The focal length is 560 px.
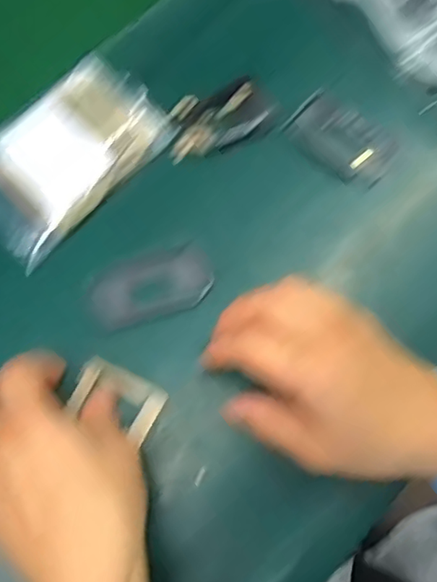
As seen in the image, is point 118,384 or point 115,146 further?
point 115,146

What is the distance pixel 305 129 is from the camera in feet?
1.321

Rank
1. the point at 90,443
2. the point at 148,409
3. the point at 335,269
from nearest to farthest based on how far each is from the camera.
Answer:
the point at 90,443 → the point at 148,409 → the point at 335,269

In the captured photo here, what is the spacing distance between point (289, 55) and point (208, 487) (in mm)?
332

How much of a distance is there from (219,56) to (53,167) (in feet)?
0.557

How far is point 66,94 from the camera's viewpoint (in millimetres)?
381

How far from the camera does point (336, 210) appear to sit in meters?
0.388

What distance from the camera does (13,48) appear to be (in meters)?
0.439

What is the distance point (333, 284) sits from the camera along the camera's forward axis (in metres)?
0.376

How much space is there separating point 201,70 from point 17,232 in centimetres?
19.9

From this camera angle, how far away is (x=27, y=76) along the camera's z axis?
0.445 metres

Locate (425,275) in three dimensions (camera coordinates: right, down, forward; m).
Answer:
(0.138, -0.010, 0.373)

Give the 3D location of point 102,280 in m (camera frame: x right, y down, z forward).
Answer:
(-0.074, -0.007, 0.360)

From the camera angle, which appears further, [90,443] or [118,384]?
[118,384]

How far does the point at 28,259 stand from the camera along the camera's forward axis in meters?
0.360

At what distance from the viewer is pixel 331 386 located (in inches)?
11.07

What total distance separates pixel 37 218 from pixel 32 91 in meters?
0.139

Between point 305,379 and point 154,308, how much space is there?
4.75 inches

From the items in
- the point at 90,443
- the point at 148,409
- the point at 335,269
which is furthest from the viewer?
the point at 335,269

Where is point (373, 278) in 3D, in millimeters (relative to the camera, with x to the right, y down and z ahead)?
(103, -9, 376)

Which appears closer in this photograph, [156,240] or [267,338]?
[267,338]

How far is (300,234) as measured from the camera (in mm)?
386

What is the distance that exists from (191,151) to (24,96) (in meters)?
0.150
